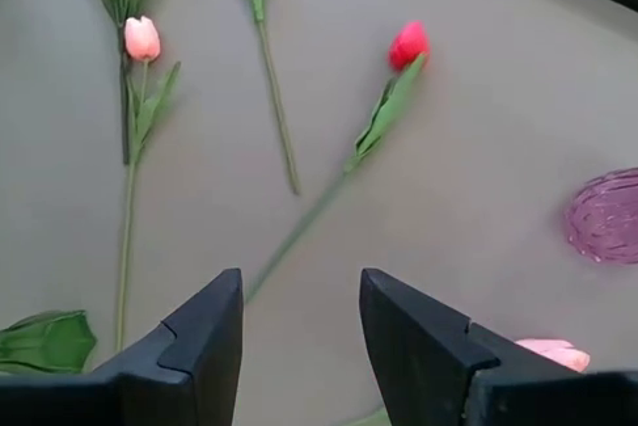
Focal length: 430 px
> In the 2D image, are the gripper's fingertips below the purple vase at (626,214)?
Yes.
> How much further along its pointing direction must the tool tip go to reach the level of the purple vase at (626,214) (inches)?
6.6 inches from the fingertips.
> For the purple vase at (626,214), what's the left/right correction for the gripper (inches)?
Probably 9.0 inches right.
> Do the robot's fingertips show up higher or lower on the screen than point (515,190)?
In the photo, the robot's fingertips appear lower than point (515,190).
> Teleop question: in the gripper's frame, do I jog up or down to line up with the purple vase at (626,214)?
It's down.
